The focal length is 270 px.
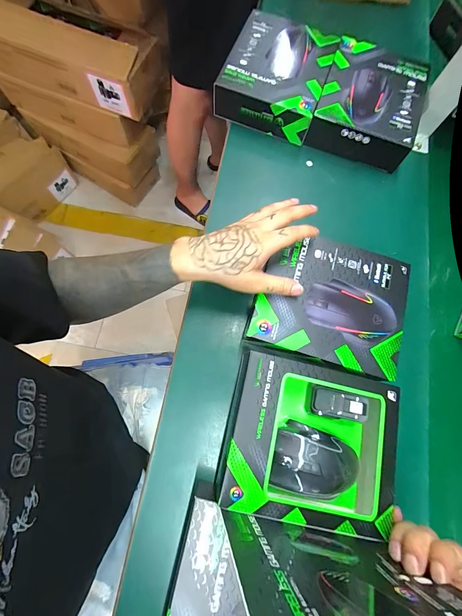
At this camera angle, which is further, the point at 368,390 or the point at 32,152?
the point at 32,152

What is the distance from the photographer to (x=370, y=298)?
0.343 meters

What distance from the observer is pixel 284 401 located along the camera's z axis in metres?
0.344

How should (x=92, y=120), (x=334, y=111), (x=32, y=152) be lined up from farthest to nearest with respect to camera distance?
(x=32, y=152) > (x=92, y=120) > (x=334, y=111)

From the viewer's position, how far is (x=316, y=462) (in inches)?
11.85

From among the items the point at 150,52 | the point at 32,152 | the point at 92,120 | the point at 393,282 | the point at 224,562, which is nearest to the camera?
the point at 224,562

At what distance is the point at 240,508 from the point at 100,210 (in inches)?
50.17

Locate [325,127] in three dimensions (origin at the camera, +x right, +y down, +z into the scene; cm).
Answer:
(14.6, -27.8, 42.4)

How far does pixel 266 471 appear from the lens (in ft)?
0.913

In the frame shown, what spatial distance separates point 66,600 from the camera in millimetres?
253

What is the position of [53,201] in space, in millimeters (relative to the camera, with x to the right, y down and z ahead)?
(-737, -443, 1136)

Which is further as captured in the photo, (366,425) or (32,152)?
(32,152)

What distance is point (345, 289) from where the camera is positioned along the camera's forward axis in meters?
0.344

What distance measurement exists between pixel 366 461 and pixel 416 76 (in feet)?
1.898

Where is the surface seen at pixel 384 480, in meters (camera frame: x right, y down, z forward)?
(0.164, 0.184, 0.293)

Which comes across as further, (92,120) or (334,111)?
(92,120)

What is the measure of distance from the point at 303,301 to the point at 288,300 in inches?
0.70

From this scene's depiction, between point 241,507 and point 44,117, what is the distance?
129.3cm

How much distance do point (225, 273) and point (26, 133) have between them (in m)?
1.229

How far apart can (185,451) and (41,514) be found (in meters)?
0.150

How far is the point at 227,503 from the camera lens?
0.270m

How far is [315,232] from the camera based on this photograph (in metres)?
0.334

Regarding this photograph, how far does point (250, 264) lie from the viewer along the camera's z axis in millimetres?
298
